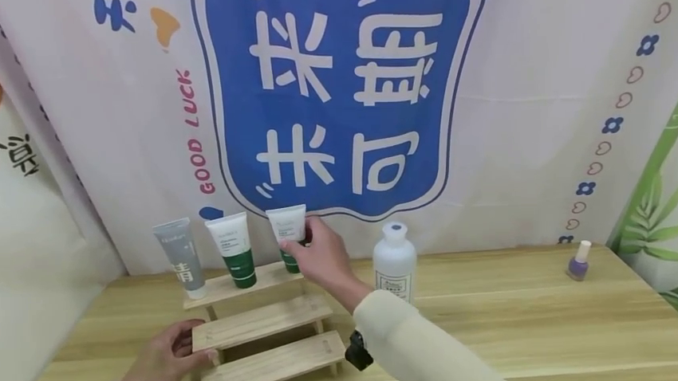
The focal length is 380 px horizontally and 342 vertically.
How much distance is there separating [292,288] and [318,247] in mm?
177

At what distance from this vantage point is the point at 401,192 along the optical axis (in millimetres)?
687

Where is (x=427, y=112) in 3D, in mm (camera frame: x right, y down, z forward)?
(143, -139, 623)

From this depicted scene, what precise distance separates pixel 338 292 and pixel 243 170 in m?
0.305

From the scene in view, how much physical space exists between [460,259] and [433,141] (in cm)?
28.8

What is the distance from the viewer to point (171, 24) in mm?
521

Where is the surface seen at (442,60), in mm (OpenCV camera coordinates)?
(154, -214, 576)

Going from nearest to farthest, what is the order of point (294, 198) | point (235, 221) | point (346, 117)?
1. point (235, 221)
2. point (346, 117)
3. point (294, 198)

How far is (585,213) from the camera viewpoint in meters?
0.744

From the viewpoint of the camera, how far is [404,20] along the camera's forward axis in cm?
50.1

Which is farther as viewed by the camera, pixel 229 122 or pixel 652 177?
pixel 652 177

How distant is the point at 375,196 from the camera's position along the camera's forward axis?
0.669 meters

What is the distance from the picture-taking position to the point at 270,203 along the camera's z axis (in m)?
0.671

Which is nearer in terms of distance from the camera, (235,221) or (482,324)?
(235,221)

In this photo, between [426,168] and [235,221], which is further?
[426,168]

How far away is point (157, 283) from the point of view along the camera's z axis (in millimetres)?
749

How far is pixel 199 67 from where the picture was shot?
556mm

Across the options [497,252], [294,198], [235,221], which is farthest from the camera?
[497,252]

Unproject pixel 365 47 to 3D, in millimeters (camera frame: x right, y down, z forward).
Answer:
(35, -208, 510)

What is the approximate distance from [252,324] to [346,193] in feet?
0.913

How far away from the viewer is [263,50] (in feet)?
1.825

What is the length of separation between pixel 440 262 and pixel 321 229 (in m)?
0.362

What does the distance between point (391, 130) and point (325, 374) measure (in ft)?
1.372
